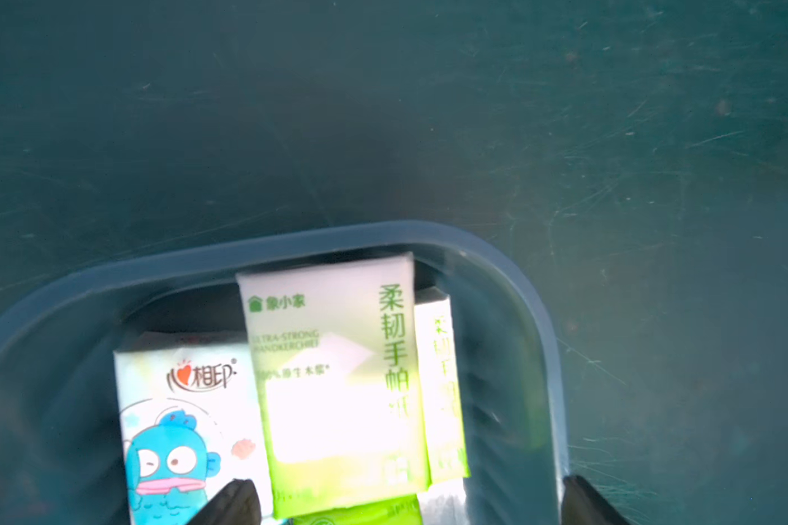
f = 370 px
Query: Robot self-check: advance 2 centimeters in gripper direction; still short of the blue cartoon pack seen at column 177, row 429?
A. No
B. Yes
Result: B
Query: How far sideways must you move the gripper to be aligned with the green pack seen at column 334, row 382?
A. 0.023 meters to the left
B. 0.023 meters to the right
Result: A
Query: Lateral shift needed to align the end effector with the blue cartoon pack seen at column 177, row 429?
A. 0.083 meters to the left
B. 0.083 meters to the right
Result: A
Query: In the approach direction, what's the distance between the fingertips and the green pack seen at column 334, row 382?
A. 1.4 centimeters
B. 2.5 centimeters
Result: B
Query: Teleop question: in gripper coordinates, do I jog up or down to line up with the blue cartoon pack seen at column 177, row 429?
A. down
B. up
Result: A
